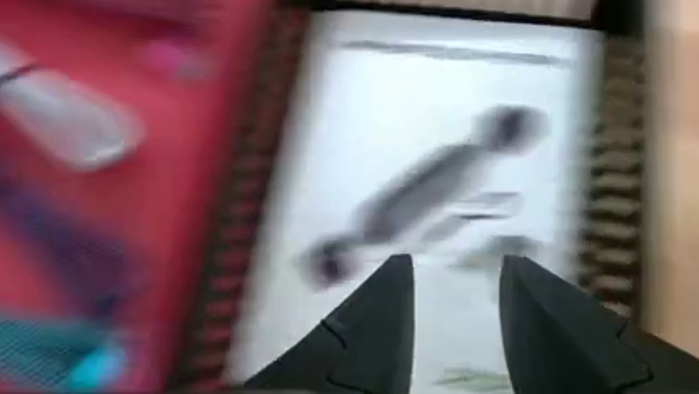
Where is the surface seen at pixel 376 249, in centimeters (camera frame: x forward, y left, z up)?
(18.2, -0.9, -1.8)

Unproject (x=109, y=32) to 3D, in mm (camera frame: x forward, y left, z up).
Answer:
(231, 96, 67)

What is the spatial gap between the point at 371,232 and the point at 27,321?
0.123m

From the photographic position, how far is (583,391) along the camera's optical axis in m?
0.069

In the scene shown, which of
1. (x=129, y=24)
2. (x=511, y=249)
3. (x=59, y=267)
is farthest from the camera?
(x=129, y=24)

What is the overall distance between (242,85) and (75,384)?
10.9cm

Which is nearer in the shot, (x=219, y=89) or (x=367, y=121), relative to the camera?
(x=367, y=121)

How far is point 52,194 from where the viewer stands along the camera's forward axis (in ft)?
0.705

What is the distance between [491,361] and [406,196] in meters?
0.061

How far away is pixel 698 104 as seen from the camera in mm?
184

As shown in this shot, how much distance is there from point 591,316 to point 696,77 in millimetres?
158

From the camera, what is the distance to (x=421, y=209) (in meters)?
0.185

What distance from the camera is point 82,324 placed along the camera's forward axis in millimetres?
195

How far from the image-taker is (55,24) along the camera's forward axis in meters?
0.238

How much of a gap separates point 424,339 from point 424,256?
2.7cm

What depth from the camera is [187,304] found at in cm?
15.1

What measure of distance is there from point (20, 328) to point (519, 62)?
0.198 metres

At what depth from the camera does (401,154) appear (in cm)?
19.1

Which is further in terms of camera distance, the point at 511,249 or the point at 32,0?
the point at 32,0

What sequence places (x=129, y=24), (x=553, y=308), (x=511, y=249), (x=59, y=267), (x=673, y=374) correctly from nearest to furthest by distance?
(x=673, y=374) → (x=553, y=308) → (x=511, y=249) → (x=59, y=267) → (x=129, y=24)

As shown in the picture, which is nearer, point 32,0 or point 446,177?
point 446,177

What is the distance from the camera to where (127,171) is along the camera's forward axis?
21.3 cm

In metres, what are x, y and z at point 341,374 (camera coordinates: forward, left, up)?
(0.062, 0.001, -0.020)
